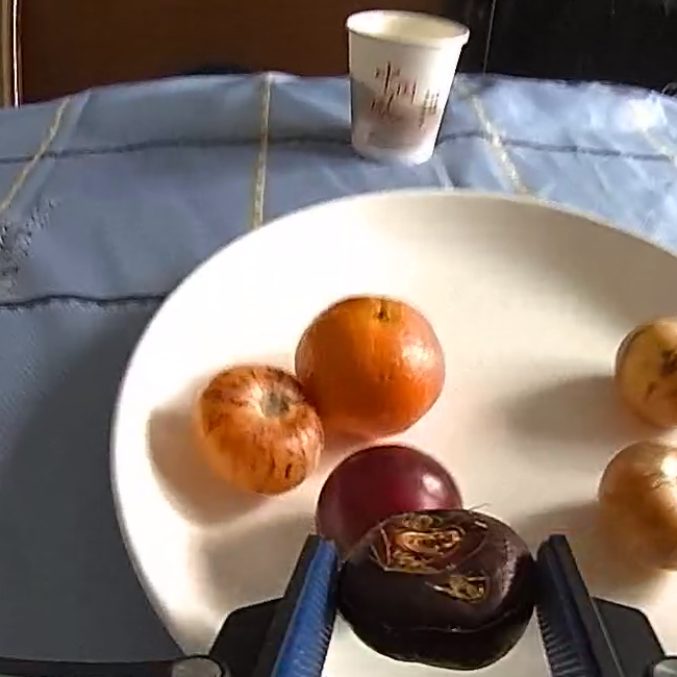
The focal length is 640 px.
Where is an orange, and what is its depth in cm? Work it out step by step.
Location: (371, 361)
Endpoints: (307, 397), (435, 334)
Size in pixels = sqrt((435 - 307)^2 + (397 - 334)^2) = 143 px
Real size: about 4.5 cm
Depth = focal length * real size / size in pixels = 640 * 4.5 / 143 = 20.1 cm
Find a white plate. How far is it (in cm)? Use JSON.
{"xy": [527, 291], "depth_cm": 28.4}
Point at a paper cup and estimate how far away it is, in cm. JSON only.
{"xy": [405, 55], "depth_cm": 32.5}
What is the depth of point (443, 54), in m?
0.334
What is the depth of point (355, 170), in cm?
36.8
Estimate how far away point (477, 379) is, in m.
0.245
